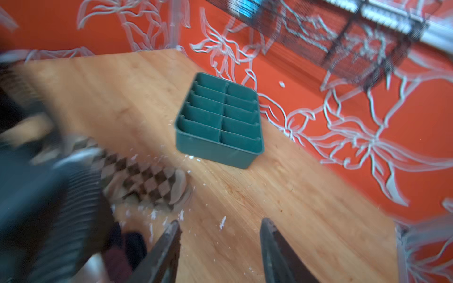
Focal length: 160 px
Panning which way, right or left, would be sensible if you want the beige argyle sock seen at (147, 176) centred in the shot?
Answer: left
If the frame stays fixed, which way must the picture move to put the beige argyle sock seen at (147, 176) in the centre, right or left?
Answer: right
